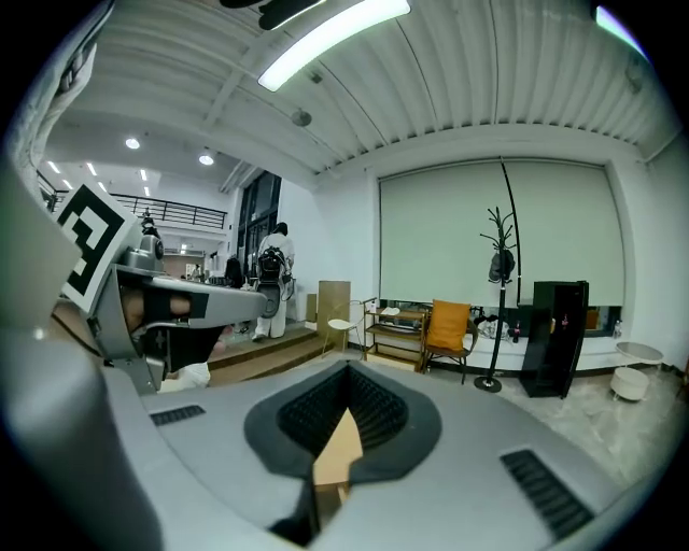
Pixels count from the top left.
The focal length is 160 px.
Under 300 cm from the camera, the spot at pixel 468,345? Yes.
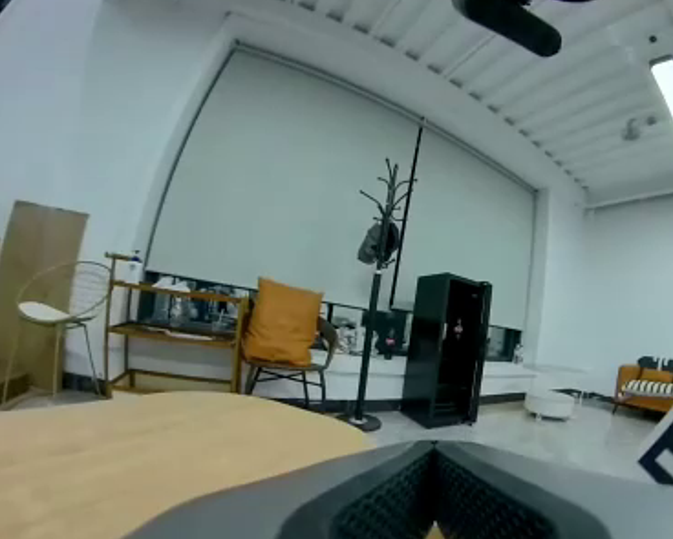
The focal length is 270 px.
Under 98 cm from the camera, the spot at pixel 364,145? No.
